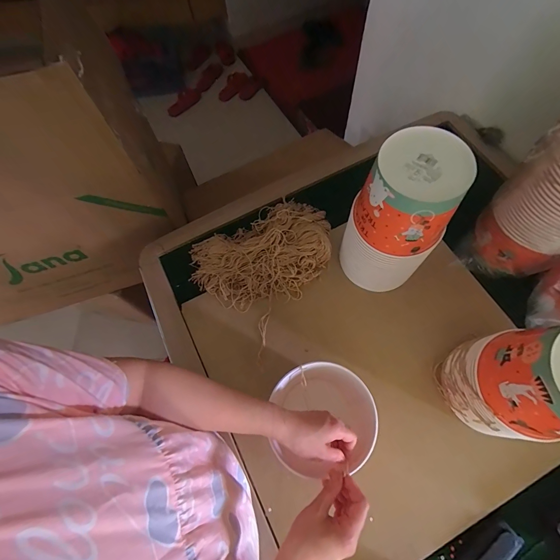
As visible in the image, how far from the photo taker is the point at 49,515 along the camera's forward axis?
0.205 meters

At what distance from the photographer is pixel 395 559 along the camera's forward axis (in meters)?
0.497

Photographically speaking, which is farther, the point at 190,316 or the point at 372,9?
the point at 372,9

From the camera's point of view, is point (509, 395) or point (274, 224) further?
point (274, 224)

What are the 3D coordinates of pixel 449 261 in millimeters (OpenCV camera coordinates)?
(380, -41, 698)

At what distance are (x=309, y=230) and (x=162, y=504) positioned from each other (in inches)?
20.15

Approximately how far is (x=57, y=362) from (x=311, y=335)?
453mm

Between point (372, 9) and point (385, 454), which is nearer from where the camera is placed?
point (385, 454)

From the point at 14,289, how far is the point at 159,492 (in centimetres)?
86.0

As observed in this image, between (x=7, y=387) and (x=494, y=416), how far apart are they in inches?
22.97

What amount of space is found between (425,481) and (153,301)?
696 mm

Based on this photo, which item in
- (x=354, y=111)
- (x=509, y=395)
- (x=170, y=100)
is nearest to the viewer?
(x=509, y=395)

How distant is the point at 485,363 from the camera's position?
1.558 feet

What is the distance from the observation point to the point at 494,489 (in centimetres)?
52.5

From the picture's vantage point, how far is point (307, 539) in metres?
0.355

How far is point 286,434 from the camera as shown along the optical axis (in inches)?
16.10

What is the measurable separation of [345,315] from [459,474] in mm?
335

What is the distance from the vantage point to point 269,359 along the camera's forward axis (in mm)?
634

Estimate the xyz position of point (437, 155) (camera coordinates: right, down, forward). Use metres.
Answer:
(0.221, -0.174, 0.437)

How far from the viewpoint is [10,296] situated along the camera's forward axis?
88.0 cm

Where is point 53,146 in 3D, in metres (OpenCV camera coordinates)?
(-0.408, -0.241, 0.561)

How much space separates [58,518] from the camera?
0.208 m

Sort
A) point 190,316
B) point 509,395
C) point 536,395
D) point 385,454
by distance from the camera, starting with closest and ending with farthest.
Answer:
point 536,395 < point 509,395 < point 385,454 < point 190,316
